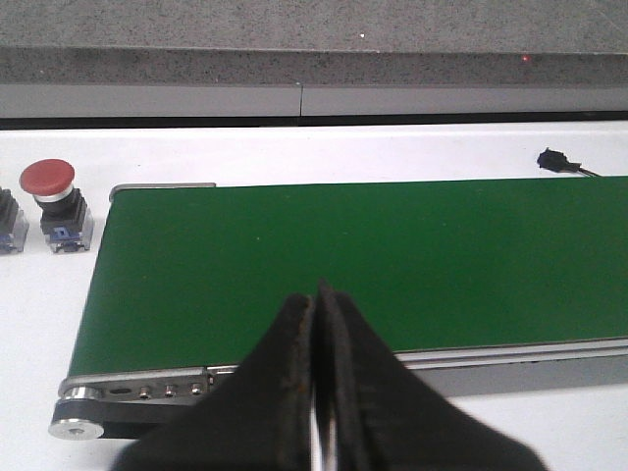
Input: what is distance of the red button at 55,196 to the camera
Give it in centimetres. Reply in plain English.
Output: 36.7 cm or so.
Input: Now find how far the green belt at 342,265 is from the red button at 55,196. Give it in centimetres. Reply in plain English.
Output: Straight line: 22.2 cm.
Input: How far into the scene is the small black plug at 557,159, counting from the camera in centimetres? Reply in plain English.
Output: Maybe 53.4 cm.
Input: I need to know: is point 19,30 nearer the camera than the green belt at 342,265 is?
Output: no
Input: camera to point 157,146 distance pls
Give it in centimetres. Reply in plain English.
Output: Looks like 51.5 cm.
